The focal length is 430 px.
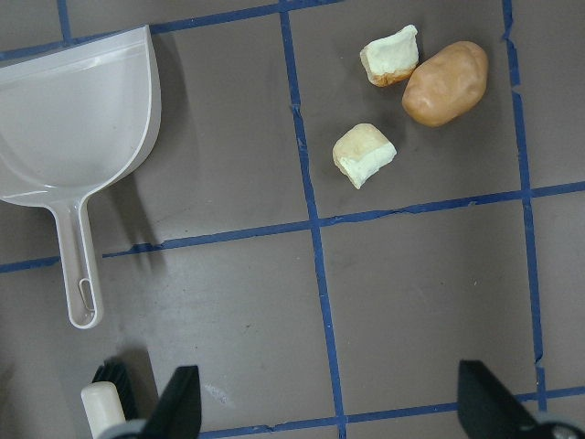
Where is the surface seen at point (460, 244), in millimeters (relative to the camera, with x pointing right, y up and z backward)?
(187, -28, -481)

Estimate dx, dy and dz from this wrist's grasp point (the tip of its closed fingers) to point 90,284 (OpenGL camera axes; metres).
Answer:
(-0.210, -0.006, -0.252)

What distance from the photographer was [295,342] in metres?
0.499

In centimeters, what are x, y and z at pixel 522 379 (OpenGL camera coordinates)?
(26.6, -18.6, -49.5)

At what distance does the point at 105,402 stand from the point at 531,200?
1.695 feet

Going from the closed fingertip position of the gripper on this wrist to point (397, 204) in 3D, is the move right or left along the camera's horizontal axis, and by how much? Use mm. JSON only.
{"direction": "right", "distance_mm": 104}

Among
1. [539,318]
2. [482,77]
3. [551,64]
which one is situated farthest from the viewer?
[539,318]

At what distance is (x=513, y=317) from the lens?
19.20 inches

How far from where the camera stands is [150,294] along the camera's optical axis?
500 mm

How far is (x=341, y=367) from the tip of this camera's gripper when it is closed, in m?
0.363

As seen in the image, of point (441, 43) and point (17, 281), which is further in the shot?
point (17, 281)

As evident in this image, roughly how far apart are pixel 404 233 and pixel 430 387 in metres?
0.186

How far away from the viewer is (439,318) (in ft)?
1.610

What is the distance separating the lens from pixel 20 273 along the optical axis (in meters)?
0.503

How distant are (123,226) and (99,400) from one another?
0.190 metres

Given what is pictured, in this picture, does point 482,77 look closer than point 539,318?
Yes

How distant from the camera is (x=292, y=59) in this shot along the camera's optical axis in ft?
1.528

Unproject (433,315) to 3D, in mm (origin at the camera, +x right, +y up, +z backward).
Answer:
(161, -110, -491)

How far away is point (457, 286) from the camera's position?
0.486 m

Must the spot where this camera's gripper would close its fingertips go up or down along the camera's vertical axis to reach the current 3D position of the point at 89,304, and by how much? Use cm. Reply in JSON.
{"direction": "down", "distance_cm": 2.6}

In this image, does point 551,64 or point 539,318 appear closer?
point 551,64

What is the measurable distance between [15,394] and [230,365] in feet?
0.889

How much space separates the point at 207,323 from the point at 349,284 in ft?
0.569

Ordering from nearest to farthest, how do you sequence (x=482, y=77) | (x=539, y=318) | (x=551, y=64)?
1. (x=482, y=77)
2. (x=551, y=64)
3. (x=539, y=318)

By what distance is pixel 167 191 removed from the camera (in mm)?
486

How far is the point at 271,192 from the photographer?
18.98 inches

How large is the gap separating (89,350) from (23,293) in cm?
10.4
